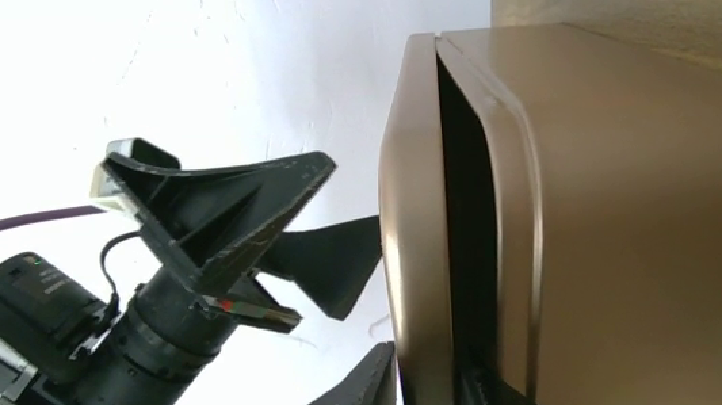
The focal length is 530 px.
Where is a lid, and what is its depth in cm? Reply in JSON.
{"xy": [419, 225], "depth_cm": 10.2}
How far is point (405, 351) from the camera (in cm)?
11.4
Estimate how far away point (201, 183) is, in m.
0.278
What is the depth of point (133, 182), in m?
0.277
